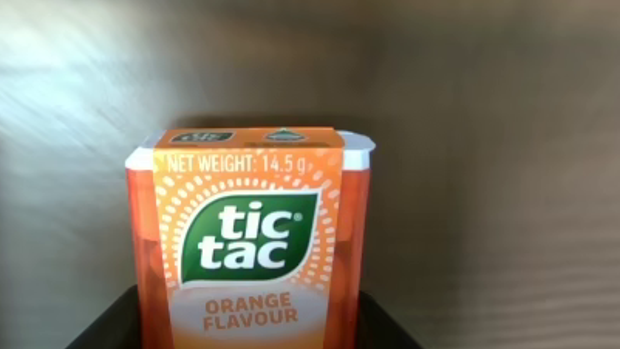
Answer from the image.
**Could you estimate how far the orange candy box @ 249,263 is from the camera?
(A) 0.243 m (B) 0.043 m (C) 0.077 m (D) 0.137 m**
(C) 0.077 m

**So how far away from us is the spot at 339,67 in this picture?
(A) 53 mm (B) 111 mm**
(B) 111 mm

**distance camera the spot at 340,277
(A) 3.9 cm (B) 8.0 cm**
(B) 8.0 cm

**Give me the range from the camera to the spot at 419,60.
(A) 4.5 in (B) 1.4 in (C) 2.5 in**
(A) 4.5 in

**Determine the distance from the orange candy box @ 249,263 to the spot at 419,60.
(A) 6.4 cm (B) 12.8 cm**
(A) 6.4 cm

